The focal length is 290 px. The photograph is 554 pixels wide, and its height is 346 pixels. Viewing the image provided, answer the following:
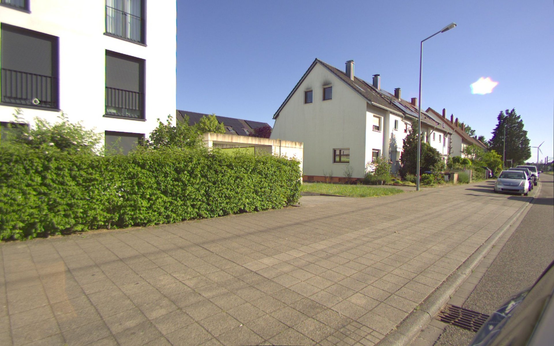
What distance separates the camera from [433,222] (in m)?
7.46

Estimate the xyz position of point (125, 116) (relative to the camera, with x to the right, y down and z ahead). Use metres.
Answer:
(-5.58, -1.94, 10.83)

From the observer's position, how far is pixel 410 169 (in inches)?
1001

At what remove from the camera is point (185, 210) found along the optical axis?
6.76m

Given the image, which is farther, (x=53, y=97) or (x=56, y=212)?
(x=53, y=97)

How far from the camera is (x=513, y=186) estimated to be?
17147mm

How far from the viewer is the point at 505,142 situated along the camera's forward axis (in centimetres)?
7762

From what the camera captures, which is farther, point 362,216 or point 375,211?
point 375,211

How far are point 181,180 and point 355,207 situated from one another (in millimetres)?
5495

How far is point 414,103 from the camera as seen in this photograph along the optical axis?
133ft

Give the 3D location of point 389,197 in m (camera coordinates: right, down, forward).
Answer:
(4.85, 1.12, 11.93)

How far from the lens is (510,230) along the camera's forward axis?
7.07m

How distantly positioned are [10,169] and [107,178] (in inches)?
55.8

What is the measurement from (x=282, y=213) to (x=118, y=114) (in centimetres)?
763

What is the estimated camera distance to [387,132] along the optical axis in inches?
1000

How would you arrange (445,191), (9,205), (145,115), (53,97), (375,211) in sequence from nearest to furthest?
(9,205)
(375,211)
(53,97)
(145,115)
(445,191)

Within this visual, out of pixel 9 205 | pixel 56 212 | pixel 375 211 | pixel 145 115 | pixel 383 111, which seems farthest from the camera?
pixel 383 111

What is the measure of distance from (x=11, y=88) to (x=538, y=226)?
1560 cm

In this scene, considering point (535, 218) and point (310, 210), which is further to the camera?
point (535, 218)

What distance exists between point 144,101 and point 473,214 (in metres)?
12.3

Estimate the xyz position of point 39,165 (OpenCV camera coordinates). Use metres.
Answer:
(-4.05, -0.07, 4.96)

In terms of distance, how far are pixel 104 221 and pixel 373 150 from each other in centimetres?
2376

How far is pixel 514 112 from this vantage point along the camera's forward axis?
77869mm
